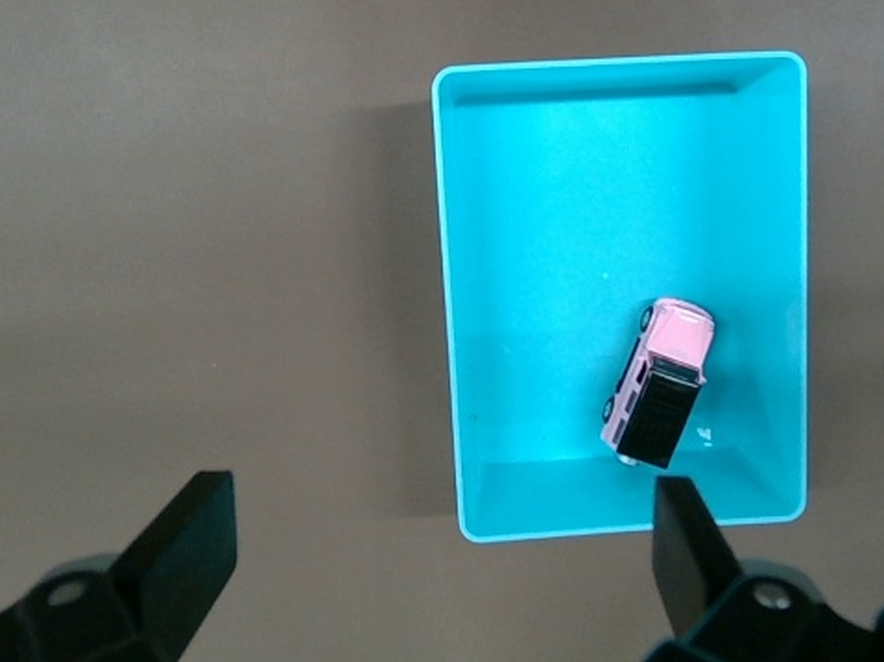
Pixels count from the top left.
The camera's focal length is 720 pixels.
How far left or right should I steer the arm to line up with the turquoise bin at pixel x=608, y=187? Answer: right by 0.099 metres
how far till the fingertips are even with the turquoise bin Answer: ~0.396 metres
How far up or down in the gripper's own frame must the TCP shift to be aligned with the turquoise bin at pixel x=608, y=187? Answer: up by 0.049 metres
